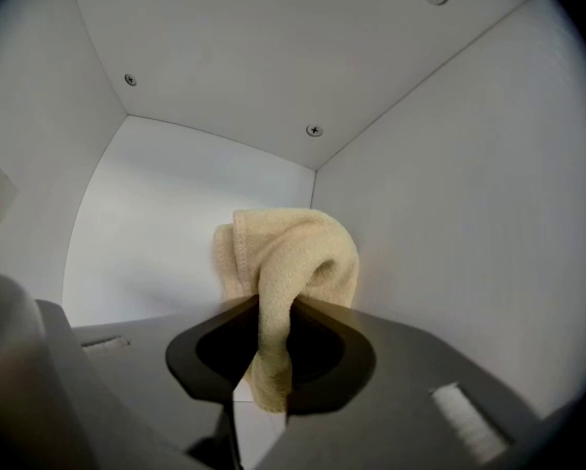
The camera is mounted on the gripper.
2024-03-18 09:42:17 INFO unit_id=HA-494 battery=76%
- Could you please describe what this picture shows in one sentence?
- A pale yellow cloth is in the corner of a white, box-like compartment.
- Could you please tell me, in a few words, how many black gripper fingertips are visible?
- Two fingertips
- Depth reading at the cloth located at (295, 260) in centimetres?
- 9.7 cm
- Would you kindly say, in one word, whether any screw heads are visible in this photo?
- Yes
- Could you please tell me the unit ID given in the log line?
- The unit ID is HA-494.
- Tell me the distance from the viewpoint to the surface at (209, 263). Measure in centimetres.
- 13.6 cm
